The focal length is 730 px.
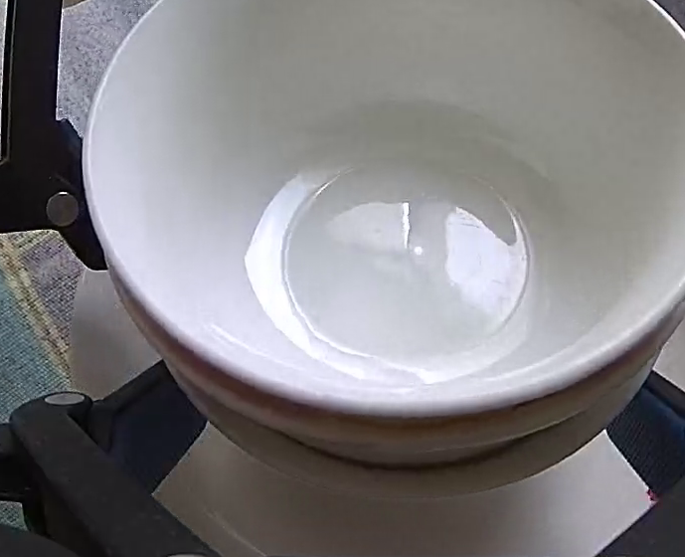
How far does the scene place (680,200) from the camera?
0.107m

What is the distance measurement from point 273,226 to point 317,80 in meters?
0.032

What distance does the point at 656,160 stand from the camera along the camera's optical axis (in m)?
0.116

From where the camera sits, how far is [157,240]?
0.118 meters

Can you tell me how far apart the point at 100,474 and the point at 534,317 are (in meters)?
0.086

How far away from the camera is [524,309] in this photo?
13.7 centimetres

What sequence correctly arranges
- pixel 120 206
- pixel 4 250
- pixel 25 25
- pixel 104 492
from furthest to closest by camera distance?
pixel 4 250, pixel 25 25, pixel 120 206, pixel 104 492

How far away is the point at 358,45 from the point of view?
148 millimetres

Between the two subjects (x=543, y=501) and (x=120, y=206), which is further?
(x=543, y=501)

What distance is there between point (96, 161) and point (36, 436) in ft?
0.142

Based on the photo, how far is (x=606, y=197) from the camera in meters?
0.128

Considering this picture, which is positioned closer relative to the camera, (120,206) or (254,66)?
(120,206)

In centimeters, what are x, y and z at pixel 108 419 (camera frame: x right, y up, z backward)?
(-3.6, -2.2, -10.8)

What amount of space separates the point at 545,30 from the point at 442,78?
0.080 ft

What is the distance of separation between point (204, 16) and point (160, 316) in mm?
68

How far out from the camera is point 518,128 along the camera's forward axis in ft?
0.477

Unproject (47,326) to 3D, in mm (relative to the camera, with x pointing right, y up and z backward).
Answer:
(-97, -18, -231)

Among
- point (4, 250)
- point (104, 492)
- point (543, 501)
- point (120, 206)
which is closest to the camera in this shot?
point (104, 492)

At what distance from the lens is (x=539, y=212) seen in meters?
0.142

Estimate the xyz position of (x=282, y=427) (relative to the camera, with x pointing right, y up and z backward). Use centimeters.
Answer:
(-0.8, -1.9, -9.3)

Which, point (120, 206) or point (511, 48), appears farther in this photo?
point (511, 48)

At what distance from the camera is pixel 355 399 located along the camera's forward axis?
0.085 m

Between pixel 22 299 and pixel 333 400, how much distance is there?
0.604ft
